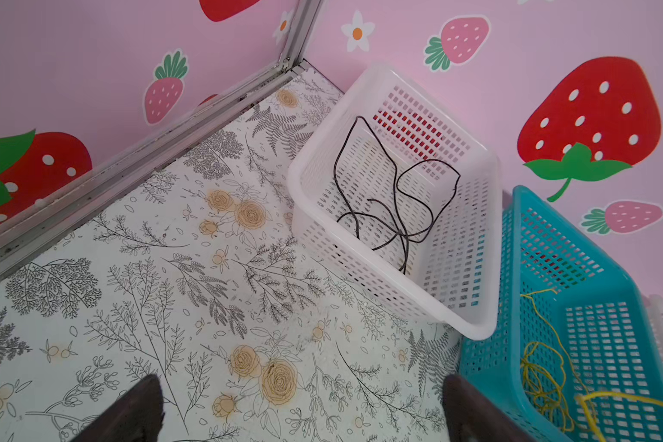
how far from the white basket at <446, 290> are the gripper tips right now
Use cm. Around 32.6 centimetres to the white basket at <446, 290>.
